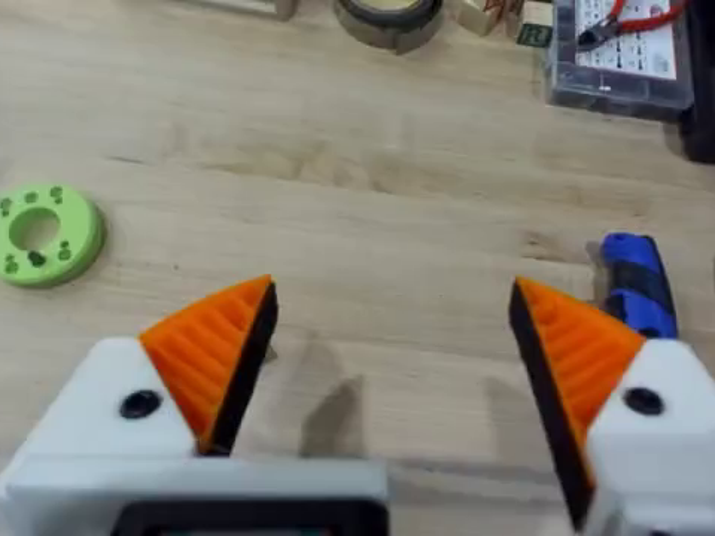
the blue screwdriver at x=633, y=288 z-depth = 422 mm.
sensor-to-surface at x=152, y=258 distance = 453 mm.
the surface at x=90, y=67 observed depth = 518 mm.
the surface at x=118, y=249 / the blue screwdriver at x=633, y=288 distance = 416 mm.
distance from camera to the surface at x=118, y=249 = 455 mm.
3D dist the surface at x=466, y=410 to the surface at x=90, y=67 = 459 mm.
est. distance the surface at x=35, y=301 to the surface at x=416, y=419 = 311 mm.
